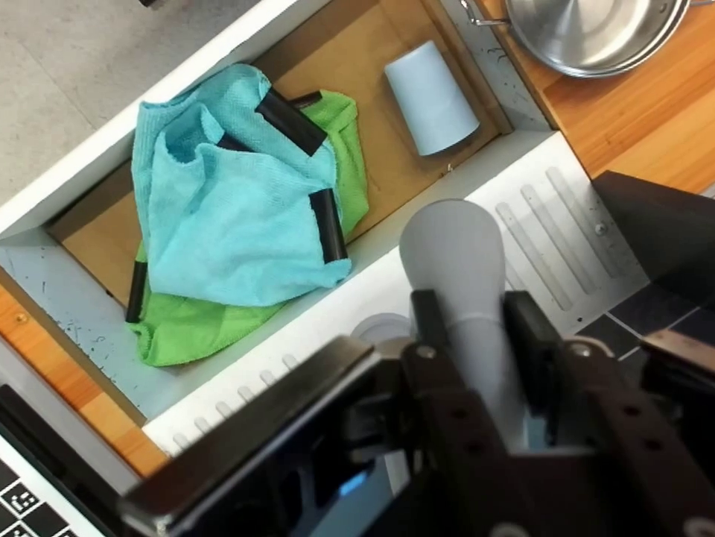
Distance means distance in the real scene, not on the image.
Give an estimate of the distance between the point at x=571, y=242 and the point at x=338, y=105.
around 18.6 centimetres

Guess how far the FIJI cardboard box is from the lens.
I can't spot any FIJI cardboard box.

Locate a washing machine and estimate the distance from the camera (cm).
There isn't a washing machine in this view.

Where in the image do you see the pot, and how far from the camera (in cm)?
x=590, y=41, 28.6 centimetres

Locate any cup and estimate the distance from the camera (cm).
x=433, y=98, 36.1 centimetres

Could you check if the blue cloth is closer to the camera than 20 centimetres? Yes or no?
no

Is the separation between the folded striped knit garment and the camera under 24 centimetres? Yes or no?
This image doesn't seem to have a folded striped knit garment in it.

